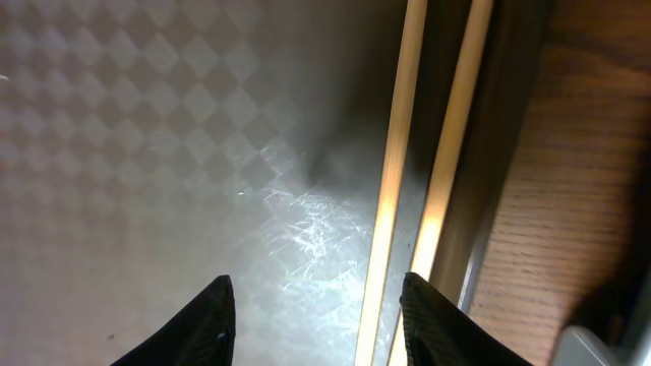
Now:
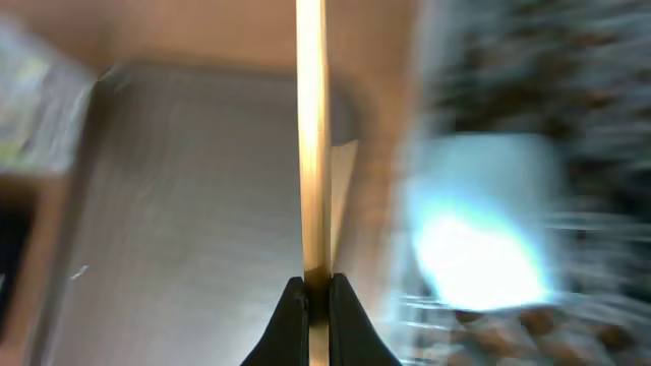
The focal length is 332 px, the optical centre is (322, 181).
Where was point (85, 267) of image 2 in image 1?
out of view
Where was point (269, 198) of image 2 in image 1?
[305, 61]
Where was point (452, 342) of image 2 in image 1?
out of view
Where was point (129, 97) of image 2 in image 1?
out of view
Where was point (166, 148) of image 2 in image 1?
out of view
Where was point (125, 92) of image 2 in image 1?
out of view
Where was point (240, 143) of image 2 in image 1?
out of view
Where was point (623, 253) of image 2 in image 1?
out of view
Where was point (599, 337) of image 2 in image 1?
out of view
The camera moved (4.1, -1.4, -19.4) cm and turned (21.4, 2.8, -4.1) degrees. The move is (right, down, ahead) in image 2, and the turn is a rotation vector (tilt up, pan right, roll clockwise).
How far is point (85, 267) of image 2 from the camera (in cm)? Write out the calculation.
In image 1: out of view, so can't triangulate
Estimated depth ≈ 34.9 cm
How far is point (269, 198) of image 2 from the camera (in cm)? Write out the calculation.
In image 1: (305, 61)
Lens distortion: small
Without the rotation = (305, 61) rotated by (-21.4, -2.8, 4.1) degrees = (294, 188)
Parallax in x = 294 − 269 = 25 px
Pixels from centre = 294 − 322 = -28 px
Depth = (focal length × move right − pixels from centre × move ahead) / parallax = (332 × 4.1 − (-28) × (-19.4)) / 25 = (1361.2 − 543.2) / 25 = 818 / 25 = 32.7 cm
